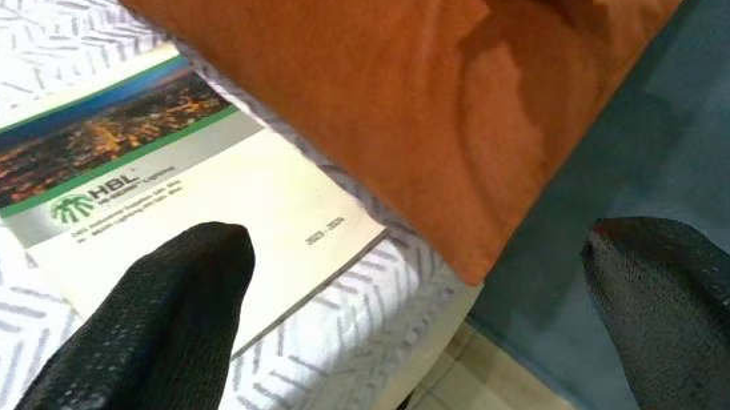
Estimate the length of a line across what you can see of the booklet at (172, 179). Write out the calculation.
True size ≈ 19.8 cm
Edges: (53, 281), (247, 116)
Size in the image = √((247 − 53)² + (281 − 116)²) = 255 px
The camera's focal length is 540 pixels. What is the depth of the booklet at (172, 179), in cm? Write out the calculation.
Depth = focal length × true size ÷ size in the image = 540 × 19.8 ÷ 255 = 41.9 cm
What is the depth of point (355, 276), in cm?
39.5
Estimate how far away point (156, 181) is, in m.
0.399
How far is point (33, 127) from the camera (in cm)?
41.3
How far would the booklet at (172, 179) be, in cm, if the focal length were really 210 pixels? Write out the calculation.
Depth = focal length × true size ÷ size in the image = 210 × 19.8 ÷ 255 = 16.3 cm
